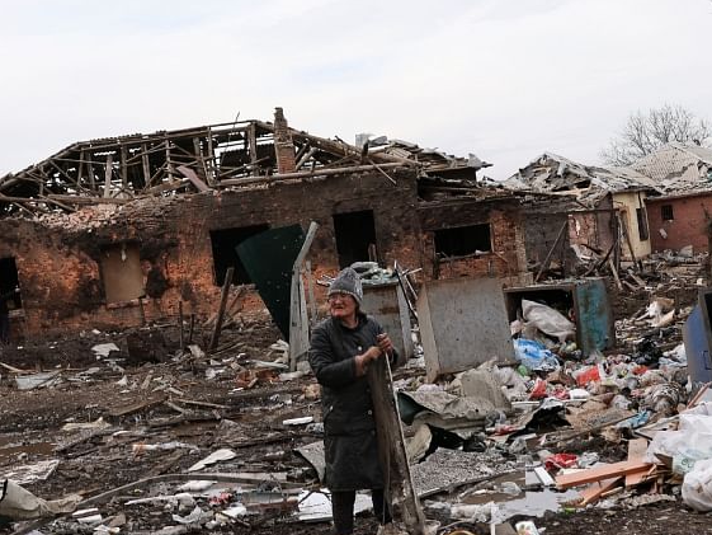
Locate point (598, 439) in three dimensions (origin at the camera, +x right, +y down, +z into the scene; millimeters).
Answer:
(1816, 1292, 7869)

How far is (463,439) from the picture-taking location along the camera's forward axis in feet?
27.0

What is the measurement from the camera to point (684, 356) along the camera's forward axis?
1000 cm

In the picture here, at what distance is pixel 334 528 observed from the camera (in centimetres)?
577

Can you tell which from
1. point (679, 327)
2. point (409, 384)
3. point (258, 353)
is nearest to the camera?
point (409, 384)

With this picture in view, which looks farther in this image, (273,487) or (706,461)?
(273,487)

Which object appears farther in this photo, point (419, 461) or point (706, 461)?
point (419, 461)

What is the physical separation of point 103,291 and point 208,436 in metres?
13.8

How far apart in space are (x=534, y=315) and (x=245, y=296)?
36.3ft

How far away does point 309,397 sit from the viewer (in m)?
12.2

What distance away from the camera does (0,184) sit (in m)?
24.0

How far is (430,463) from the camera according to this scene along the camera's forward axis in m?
7.73

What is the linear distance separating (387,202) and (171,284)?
529cm

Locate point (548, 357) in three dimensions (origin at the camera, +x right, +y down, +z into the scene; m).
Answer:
(2.17, 1.02, 11.79)

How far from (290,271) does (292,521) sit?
9.40m

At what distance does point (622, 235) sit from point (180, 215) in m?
20.6

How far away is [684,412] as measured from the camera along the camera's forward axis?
7121 millimetres

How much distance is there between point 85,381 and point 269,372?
3968 mm

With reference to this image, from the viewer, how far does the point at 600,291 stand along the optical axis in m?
12.6

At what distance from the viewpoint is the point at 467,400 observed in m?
8.72

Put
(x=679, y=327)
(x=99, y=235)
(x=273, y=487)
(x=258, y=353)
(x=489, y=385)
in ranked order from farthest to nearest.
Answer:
(x=99, y=235)
(x=258, y=353)
(x=679, y=327)
(x=489, y=385)
(x=273, y=487)

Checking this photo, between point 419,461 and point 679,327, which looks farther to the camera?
point 679,327

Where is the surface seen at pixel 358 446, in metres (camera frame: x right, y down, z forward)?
(0.01, 0.96, 5.53)
